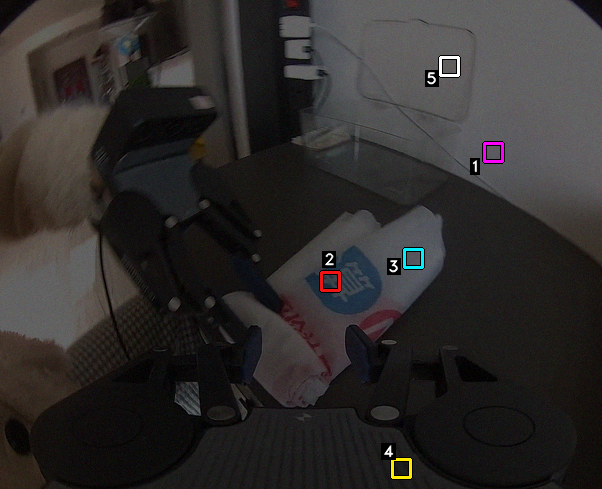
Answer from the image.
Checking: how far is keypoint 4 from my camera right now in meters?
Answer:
0.040
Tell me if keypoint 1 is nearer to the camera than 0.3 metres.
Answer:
no
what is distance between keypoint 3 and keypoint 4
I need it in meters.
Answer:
0.225
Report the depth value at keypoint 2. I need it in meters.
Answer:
0.229
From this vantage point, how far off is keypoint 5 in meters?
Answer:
0.318
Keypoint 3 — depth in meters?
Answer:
0.245
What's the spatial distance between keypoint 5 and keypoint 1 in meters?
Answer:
0.158
